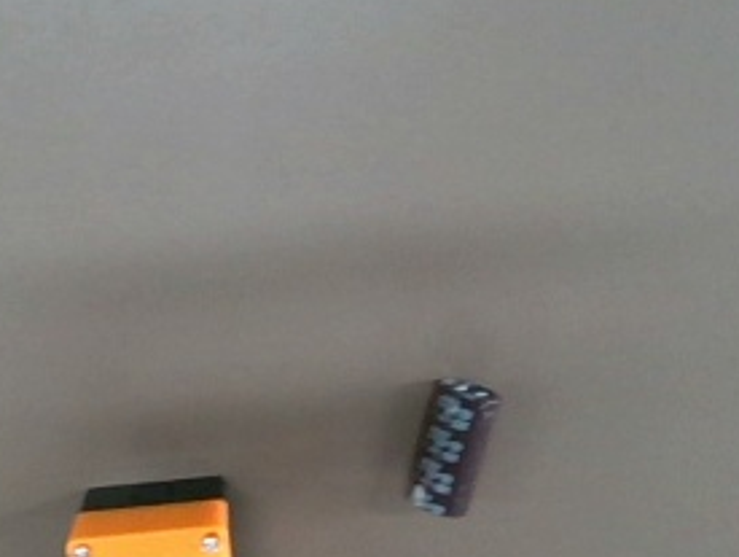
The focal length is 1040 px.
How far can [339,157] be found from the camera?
496 millimetres

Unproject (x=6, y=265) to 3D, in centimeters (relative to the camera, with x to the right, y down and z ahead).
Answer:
(-17.4, -0.7, 48.2)

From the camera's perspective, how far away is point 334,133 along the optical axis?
1.620 ft

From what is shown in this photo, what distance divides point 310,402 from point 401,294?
0.229ft

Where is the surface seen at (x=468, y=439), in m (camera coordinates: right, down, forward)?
(0.046, 0.077, 0.506)

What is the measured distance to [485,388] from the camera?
0.516m

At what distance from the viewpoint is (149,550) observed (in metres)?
0.454

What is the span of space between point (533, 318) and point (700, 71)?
13.8 centimetres

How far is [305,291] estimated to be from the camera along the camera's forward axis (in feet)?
1.661

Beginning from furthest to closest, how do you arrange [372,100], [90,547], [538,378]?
[538,378] → [372,100] → [90,547]

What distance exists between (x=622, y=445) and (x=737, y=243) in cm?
11.3

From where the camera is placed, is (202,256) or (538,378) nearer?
(202,256)

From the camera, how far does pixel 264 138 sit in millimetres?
490

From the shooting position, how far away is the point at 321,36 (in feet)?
1.589

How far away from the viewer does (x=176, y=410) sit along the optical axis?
508 mm

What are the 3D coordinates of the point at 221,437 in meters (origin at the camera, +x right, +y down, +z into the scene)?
(-0.074, 0.079, 0.514)

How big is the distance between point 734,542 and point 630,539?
0.055 m

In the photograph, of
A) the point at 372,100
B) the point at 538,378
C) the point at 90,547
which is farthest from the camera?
the point at 538,378

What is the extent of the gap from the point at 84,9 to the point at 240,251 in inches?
5.24

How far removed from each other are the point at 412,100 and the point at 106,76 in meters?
0.143

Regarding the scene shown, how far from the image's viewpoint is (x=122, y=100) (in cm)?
47.6

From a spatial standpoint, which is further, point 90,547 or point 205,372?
point 205,372

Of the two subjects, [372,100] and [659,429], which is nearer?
[372,100]
